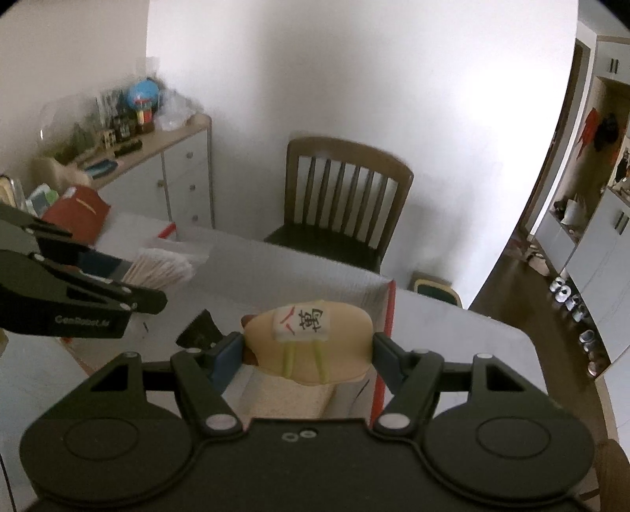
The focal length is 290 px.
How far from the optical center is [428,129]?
33.90 inches

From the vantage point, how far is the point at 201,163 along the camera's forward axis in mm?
1046

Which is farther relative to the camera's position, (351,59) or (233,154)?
(233,154)

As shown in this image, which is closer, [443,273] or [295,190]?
[295,190]

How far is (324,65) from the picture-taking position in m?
0.809

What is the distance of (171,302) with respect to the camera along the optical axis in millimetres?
373

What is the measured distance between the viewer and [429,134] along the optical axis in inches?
34.30

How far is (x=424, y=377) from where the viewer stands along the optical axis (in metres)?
0.077

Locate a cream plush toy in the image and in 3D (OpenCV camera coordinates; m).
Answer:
(311, 339), at (0.001, 0.032, 0.131)

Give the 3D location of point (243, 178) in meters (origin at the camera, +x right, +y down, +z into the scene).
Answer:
(-0.268, -0.373, 1.150)

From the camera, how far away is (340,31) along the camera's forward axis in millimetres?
719

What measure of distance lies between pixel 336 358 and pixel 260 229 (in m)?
1.203

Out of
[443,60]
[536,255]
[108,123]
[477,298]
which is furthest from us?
[536,255]

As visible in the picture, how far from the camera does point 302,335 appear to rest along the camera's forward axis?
0.132 metres

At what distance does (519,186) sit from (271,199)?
39.35 inches

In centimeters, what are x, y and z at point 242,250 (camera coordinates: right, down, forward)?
(-7.7, -2.1, 33.8)

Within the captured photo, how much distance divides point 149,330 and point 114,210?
366mm

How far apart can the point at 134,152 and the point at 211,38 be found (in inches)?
20.95
